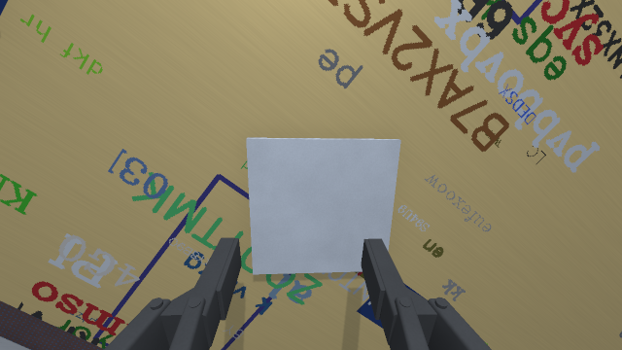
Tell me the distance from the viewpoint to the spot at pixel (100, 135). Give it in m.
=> 0.151
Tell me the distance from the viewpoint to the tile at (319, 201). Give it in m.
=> 0.167
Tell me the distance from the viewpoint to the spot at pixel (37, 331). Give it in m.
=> 1.214
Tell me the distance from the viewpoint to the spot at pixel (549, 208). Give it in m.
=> 0.185
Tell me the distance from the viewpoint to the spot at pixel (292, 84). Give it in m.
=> 0.150
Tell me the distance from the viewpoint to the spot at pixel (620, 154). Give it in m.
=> 0.177
